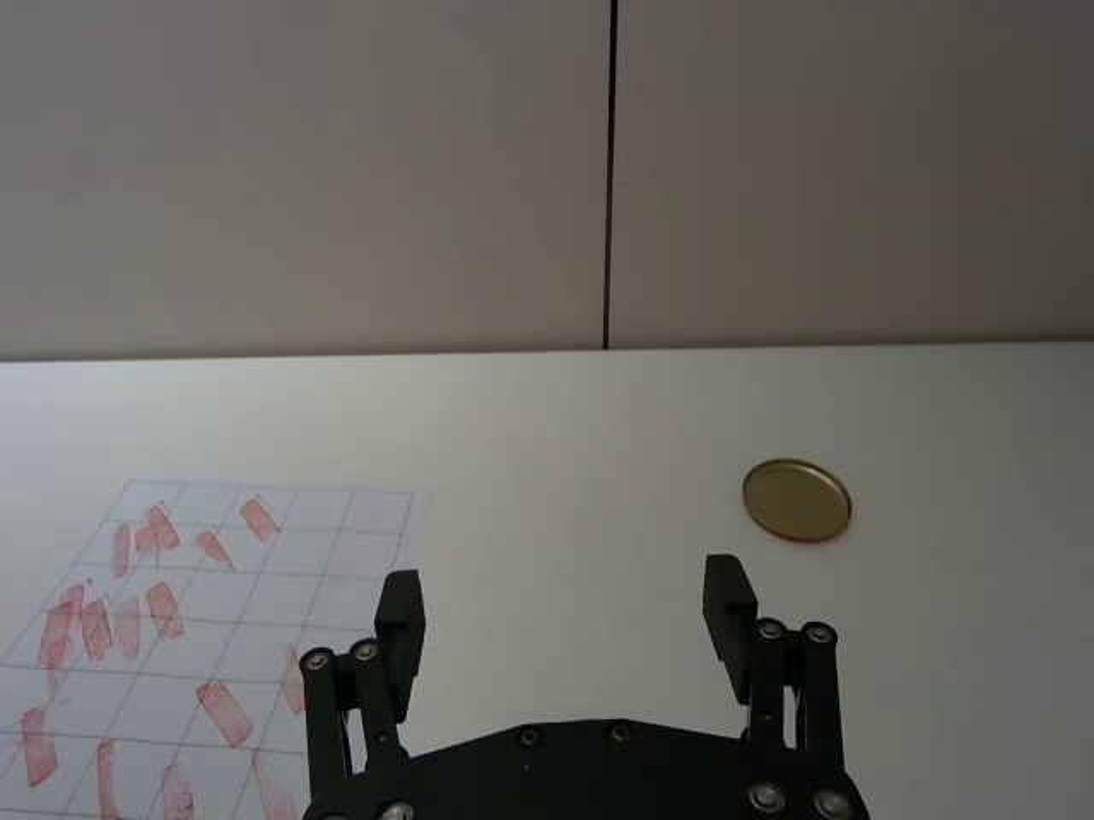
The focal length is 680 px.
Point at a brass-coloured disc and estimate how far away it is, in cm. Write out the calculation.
Position in the image: (797, 497)
Opposite edges: (742, 500), (850, 500)
Apparent span = 850 - 742 = 108 px
Physical span ≈ 6.3 cm
Distance = focal length · physical span / apparent span = 680 · 6.3 / 108 = 39.7 cm
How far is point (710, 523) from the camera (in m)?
0.393
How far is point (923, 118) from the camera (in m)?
0.387
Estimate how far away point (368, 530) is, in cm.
39.9
